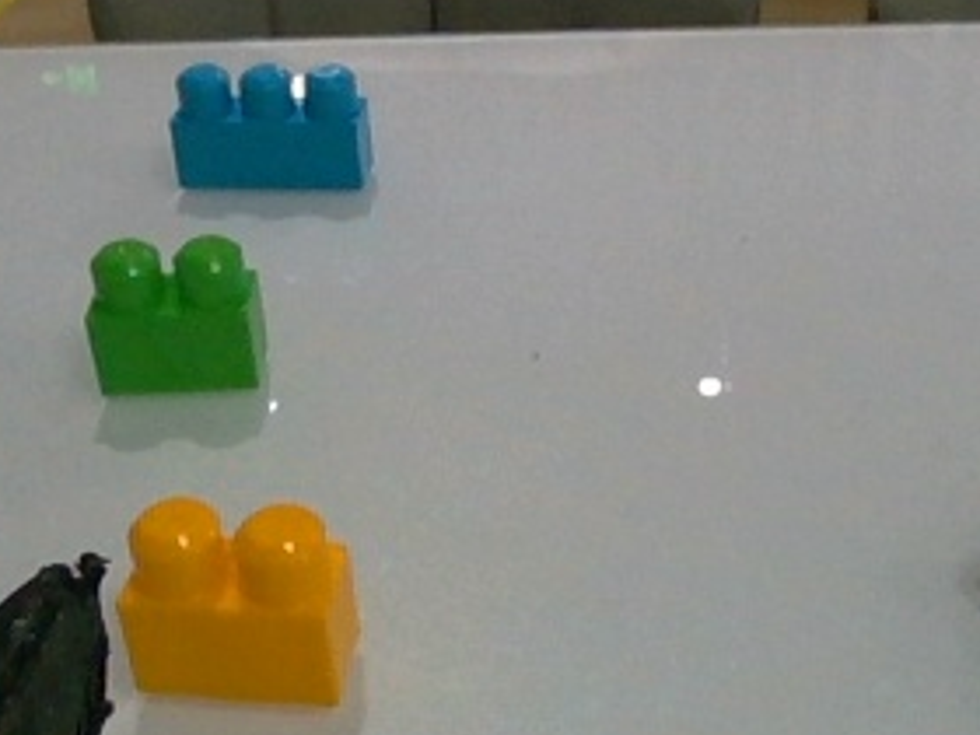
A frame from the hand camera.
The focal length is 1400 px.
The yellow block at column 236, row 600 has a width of 69 millimeters.
